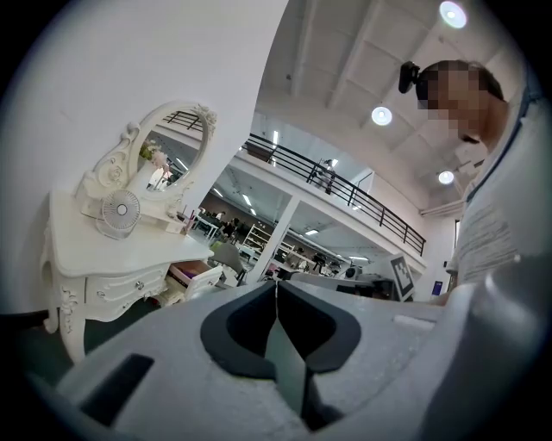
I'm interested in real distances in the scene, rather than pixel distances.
### distance the point at <366, 117> and the point at <376, 252>
4.66 metres.

### distance the point at <276, 158> and the point at <365, 290>
3.87 metres.

### distance the point at <253, 222> and the point at <260, 228>
0.43 metres.

### Estimate the distance from the camera to the point at <276, 158>.
3.54 metres.

